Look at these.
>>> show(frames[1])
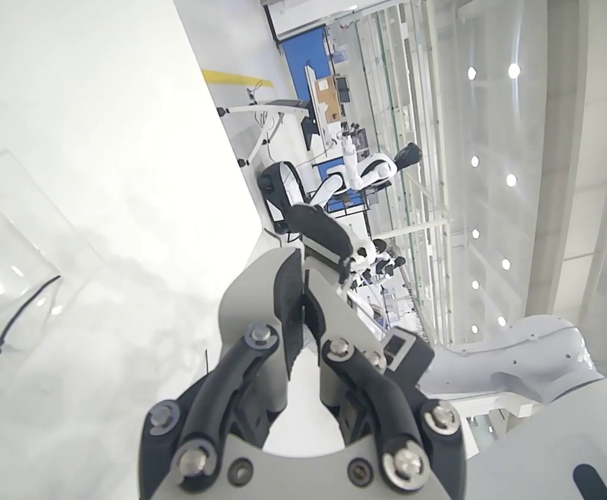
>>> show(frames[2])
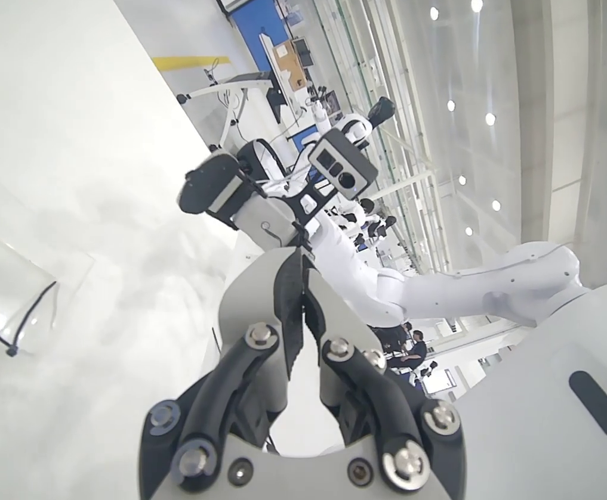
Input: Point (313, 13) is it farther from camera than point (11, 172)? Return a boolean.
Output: True
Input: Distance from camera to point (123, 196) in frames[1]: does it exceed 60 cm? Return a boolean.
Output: False
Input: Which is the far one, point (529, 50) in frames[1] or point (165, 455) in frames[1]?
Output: Point (529, 50) in frames[1]
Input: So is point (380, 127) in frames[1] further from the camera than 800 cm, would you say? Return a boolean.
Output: False
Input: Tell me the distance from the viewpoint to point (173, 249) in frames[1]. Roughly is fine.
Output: 36 cm
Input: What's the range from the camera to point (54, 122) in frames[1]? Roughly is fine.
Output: 24 cm
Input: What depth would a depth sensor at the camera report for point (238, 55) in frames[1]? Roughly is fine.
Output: 315 cm
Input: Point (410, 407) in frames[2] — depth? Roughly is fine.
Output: 7 cm
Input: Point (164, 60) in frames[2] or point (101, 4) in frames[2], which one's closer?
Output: Point (101, 4) in frames[2]
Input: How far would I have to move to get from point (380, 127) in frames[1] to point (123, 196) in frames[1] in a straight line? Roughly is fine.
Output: 603 cm
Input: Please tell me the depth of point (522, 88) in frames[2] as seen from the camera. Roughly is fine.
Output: 381 cm
